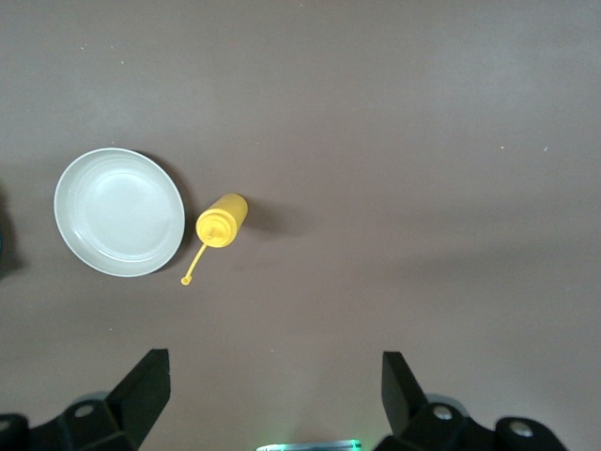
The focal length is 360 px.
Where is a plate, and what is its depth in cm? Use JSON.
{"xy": [119, 216], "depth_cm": 56.6}
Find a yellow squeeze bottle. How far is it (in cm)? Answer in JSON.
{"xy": [218, 225], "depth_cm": 41.9}
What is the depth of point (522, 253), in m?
0.58
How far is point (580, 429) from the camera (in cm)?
65.6
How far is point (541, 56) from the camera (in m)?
0.51
